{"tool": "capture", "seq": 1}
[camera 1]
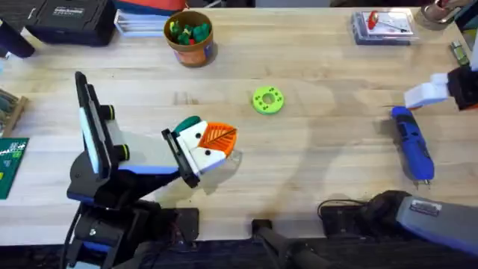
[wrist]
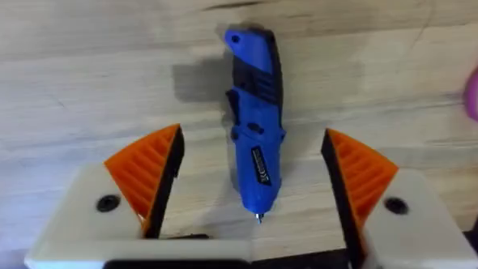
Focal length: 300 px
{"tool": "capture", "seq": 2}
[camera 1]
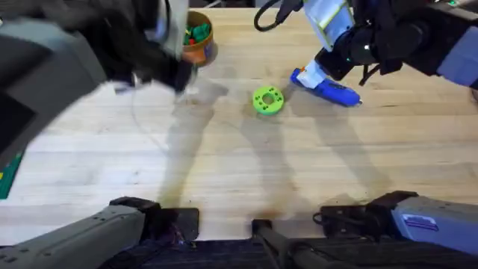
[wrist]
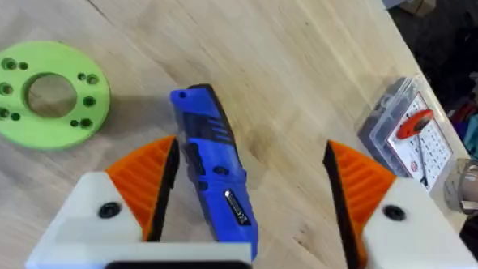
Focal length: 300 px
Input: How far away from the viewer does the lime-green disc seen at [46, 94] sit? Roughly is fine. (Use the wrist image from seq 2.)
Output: Roughly 26 centimeters from the viewpoint.
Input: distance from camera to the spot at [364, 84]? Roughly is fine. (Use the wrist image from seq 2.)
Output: Depth: 44 centimeters.
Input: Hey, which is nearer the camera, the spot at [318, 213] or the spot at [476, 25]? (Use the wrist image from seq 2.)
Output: The nearer one is the spot at [318, 213].
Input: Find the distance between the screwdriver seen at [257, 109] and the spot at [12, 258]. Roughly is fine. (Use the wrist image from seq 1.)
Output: roughly 35 centimeters
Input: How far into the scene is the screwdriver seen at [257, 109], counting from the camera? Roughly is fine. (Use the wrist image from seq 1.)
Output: Somewhere near 27 centimeters.
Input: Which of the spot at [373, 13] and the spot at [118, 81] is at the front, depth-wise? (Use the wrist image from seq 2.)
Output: Pretty sure it's the spot at [118, 81].
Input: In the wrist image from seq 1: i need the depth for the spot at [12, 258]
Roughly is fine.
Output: 37 centimeters, roughly.
